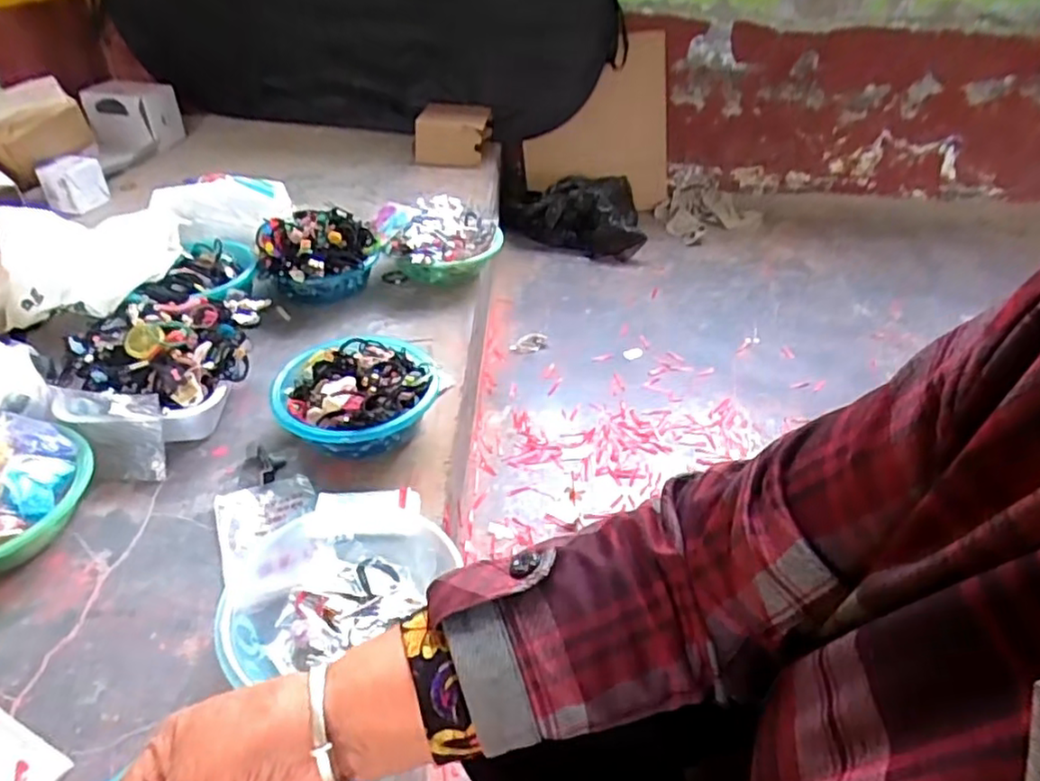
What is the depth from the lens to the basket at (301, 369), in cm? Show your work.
Edges: (269, 394), (440, 394)
Physical size across the view ~ 24.1 cm
Size in the image = 440 - 269 = 171 px
Focal length ~ 660 px
Depth = focal length * physical size / size in the image = 660 * 24.1 / 171 = 93.0 cm
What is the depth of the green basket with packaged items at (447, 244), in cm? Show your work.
Edges: (377, 232), (503, 233)
Physical size across the view ~ 24.8 cm
Size in the image = sqrt((503 - 377)**2 + (233 - 232)**2) = 126 px
Depth = focal length * physical size / size in the image = 660 * 24.8 / 126 = 129.9 cm
